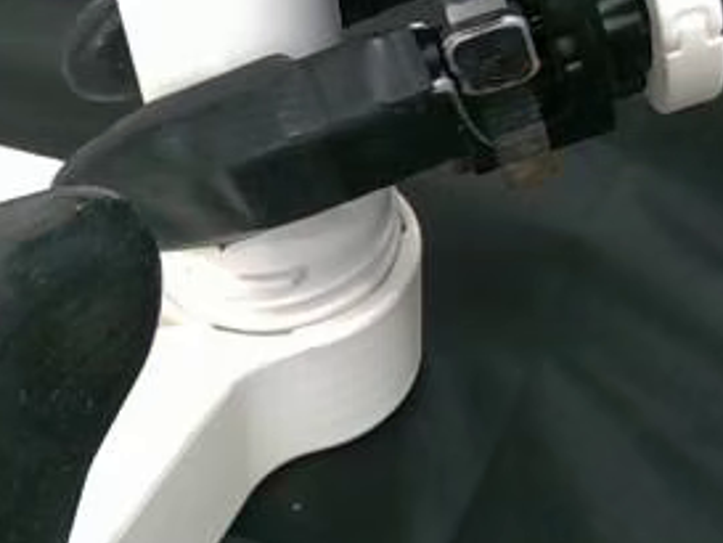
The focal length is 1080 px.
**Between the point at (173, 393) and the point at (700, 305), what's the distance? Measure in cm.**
roughly 13.0 cm

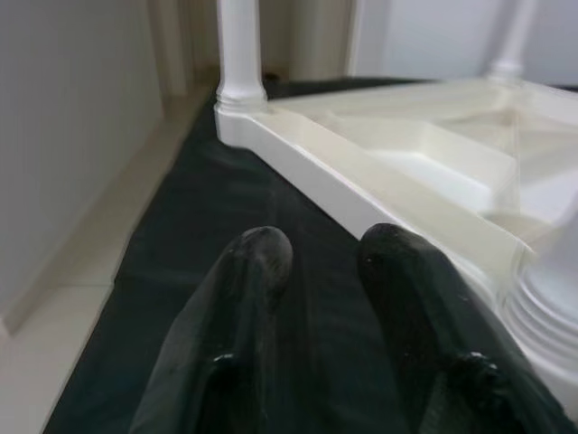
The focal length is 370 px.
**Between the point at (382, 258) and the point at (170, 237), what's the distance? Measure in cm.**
roughly 21.4 cm

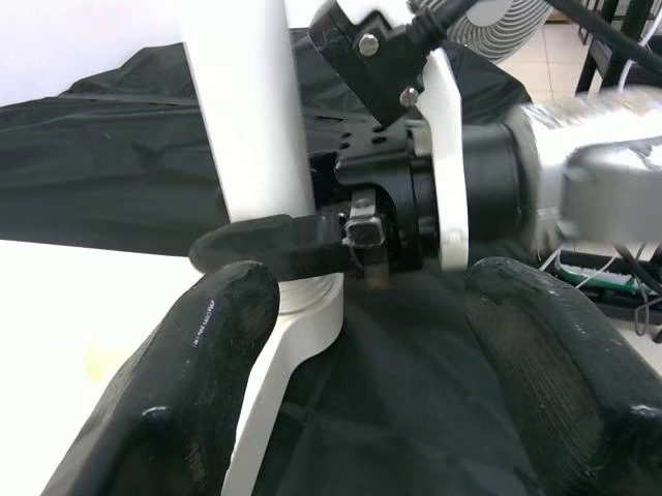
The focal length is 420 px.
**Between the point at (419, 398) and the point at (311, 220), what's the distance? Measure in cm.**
roughly 12.4 cm

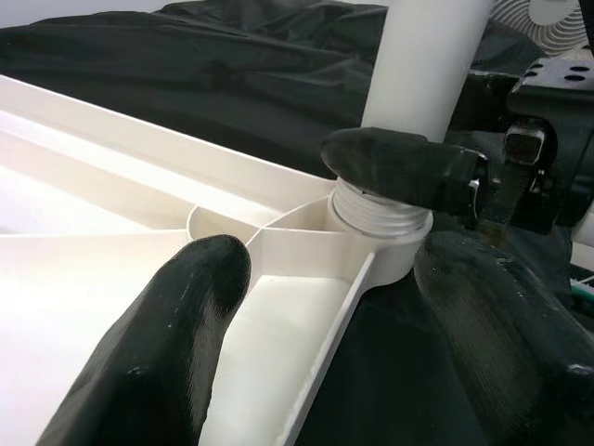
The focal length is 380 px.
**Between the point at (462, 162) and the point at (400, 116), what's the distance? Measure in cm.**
roughly 3.3 cm

